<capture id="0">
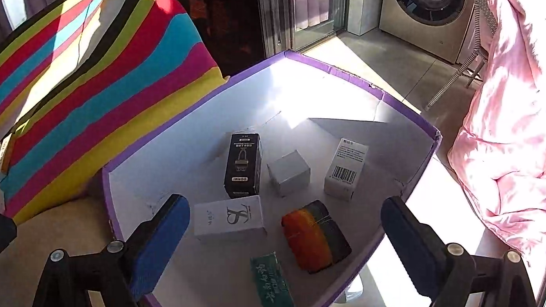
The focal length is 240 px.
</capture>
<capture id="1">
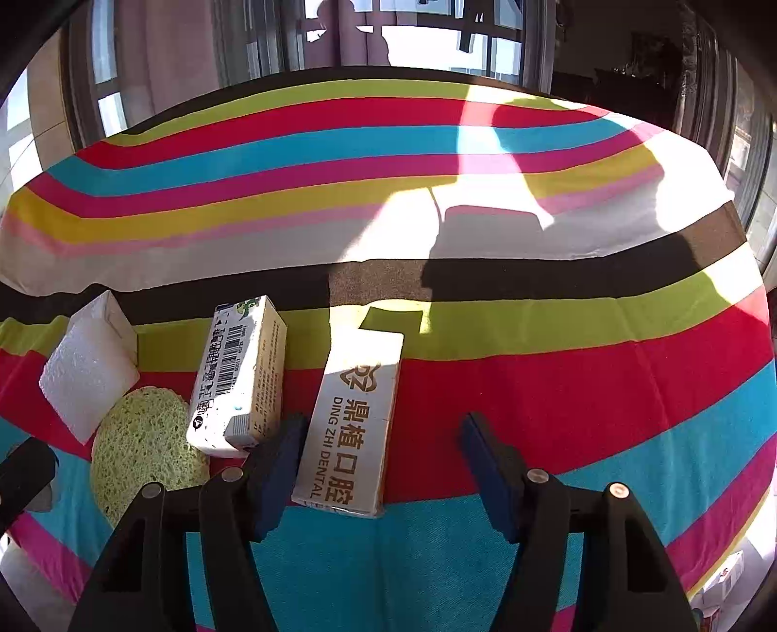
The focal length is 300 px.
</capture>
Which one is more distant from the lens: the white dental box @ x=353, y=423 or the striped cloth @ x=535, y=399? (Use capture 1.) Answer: the striped cloth
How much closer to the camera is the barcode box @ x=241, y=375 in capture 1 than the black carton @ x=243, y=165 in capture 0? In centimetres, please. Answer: 18.9 centimetres
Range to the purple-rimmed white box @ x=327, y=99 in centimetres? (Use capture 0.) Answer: approx. 33.9 centimetres
